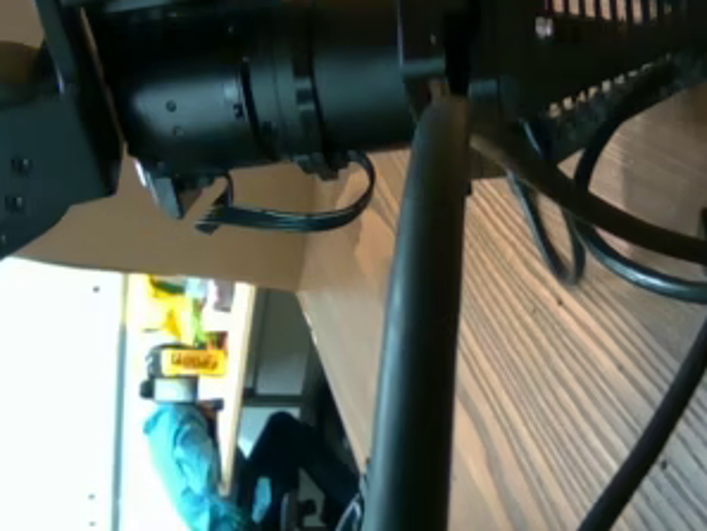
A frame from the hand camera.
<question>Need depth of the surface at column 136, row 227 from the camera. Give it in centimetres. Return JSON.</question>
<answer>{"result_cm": 86.2}</answer>
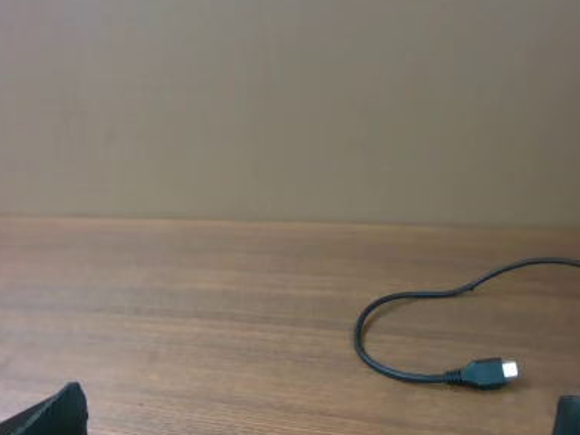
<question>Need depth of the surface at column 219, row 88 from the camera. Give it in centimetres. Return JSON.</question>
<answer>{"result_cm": 61.7}</answer>
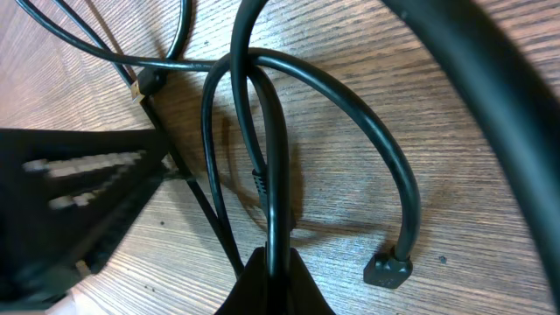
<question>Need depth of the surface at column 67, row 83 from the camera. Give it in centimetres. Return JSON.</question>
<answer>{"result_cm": 26.4}</answer>
